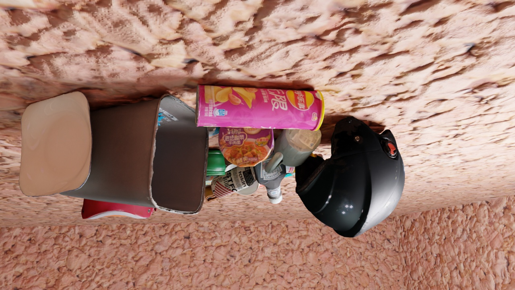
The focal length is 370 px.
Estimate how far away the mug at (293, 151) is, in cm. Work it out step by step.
Opposite edges: (265, 171), (320, 131)
True size ≈ 14.9 cm
Size in the image = √((320 − 265)² + (171 − 131)²) = 68 px
Distance from the camera = focal length × true size ÷ size in the image = 370 × 14.9 ÷ 68 = 81.1 cm
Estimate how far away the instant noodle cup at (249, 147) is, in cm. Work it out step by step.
Opposite edges: (219, 144), (273, 144)
True size ≈ 11.3 cm
Size in the image = 273 − 219 = 54 px
Distance from the camera = focal length × true size ÷ size in the image = 370 × 11.3 ÷ 54 = 77.4 cm
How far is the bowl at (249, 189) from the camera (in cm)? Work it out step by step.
Opposite edges: (253, 167), (239, 194)
True size ≈ 8.9 cm
Size in the image = √((253 − 239)² + (194 − 167)²) = 30 px
Distance from the camera = focal length × true size ÷ size in the image = 370 × 8.9 ÷ 30 = 109.8 cm
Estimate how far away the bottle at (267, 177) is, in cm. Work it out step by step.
Opposite edges: (257, 163), (281, 201)
True size ≈ 11.1 cm
Size in the image = √((281 − 257)² + (201 − 163)²) = 45 px
Distance from the camera = focal length × true size ÷ size in the image = 370 × 11.1 ÷ 45 = 91.3 cm
